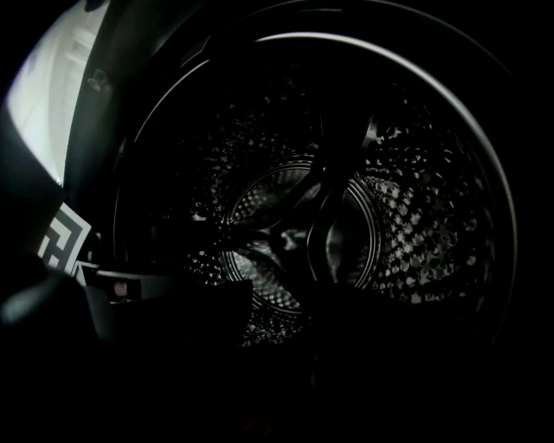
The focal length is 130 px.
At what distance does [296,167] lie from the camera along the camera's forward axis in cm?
40.7

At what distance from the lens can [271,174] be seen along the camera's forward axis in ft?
1.428

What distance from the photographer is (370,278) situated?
0.992ft

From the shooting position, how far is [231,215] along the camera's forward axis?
46.1 cm

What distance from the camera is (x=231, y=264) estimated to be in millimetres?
460

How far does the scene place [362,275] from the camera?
320 millimetres

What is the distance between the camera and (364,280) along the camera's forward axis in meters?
0.313

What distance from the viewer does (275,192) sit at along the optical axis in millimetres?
424
